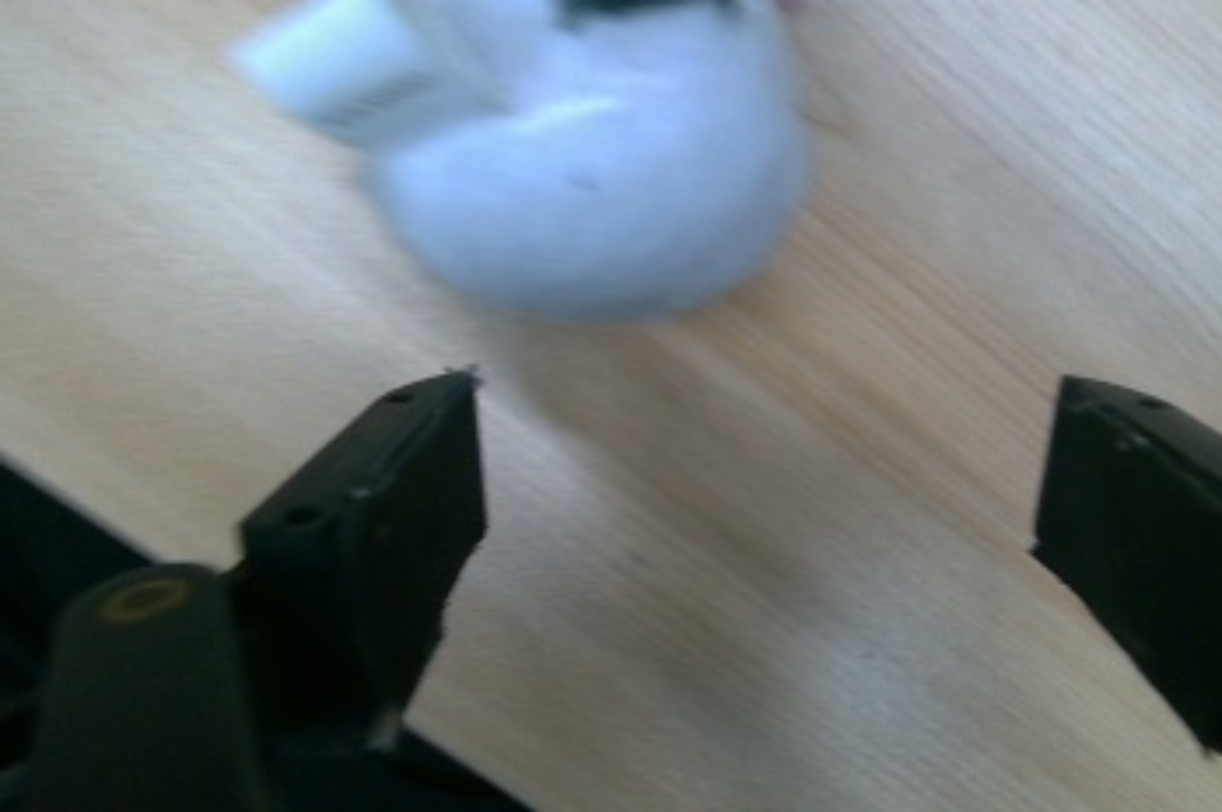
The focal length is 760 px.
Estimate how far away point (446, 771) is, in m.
0.146
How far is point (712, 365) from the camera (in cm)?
13.0
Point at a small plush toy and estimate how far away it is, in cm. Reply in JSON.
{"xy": [561, 103], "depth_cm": 7.3}
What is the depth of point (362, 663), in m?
0.066
